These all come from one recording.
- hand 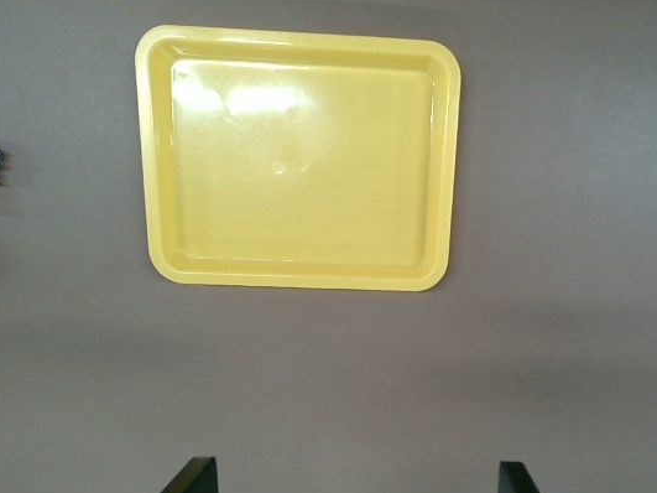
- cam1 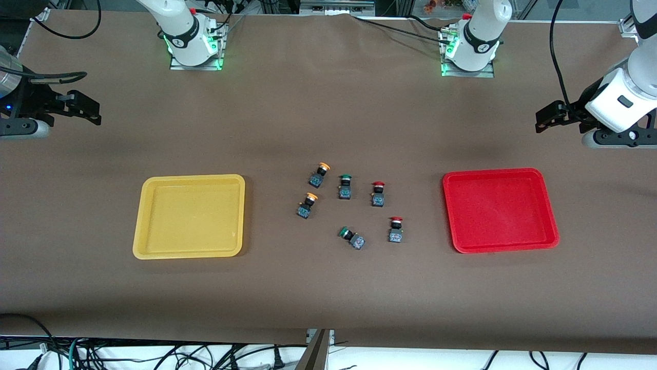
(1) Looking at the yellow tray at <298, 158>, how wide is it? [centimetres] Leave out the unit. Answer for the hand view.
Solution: 33.7
